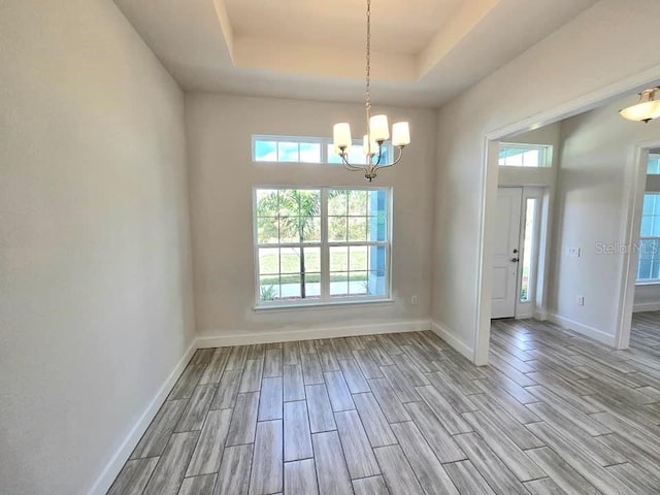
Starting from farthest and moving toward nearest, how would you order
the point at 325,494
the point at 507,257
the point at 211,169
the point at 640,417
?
the point at 507,257
the point at 211,169
the point at 640,417
the point at 325,494

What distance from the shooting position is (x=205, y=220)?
10.7ft

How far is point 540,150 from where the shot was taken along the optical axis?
4.14m

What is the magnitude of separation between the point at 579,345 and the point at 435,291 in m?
1.72

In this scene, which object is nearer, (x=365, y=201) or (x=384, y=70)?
(x=384, y=70)

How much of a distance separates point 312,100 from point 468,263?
2550 millimetres

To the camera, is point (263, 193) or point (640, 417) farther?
point (263, 193)

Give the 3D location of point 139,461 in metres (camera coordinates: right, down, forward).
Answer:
(-1.21, 1.37, 1.84)

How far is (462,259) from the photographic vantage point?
10.7ft

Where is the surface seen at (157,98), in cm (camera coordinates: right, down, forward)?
(-144, -125, 241)

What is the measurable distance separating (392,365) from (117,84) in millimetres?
3248

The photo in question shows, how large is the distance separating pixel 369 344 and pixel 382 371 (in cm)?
61

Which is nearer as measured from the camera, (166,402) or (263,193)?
(166,402)

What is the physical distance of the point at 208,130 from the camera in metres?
3.17

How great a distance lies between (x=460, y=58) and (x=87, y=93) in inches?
106

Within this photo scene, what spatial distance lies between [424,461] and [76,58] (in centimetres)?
301

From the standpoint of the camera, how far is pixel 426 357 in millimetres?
3191

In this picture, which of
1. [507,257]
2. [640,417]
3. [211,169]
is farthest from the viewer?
[507,257]

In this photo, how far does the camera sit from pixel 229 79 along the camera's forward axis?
282 centimetres

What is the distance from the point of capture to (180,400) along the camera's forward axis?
96.8 inches

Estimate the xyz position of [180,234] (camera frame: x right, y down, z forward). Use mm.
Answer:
(-1520, -132, 2945)

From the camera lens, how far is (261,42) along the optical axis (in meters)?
2.58

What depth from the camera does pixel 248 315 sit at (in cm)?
348
